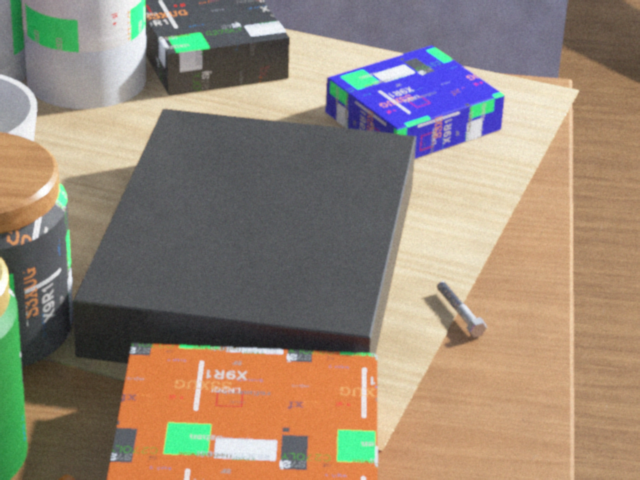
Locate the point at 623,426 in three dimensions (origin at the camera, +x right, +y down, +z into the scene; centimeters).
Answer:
(38.9, 23.9, 232.2)

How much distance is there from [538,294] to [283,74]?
269mm

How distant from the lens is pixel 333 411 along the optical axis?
85.0 cm

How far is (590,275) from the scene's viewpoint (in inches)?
102.35

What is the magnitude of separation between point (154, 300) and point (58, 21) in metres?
0.26

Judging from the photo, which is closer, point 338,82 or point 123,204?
point 123,204

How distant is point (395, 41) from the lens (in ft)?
5.21

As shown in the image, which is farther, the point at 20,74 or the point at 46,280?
the point at 20,74

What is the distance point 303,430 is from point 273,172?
0.21 meters

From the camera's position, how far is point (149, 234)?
0.95m

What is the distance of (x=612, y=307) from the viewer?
2.54 meters

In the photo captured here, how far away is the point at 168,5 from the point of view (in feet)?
3.88

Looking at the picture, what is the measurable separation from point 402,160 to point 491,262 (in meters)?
0.08

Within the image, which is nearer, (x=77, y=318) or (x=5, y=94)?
(x=77, y=318)

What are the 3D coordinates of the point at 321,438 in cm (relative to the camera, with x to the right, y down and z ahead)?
(0.1, 9.1, 83.4)

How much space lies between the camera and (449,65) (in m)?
1.14

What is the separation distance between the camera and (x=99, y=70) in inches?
44.05
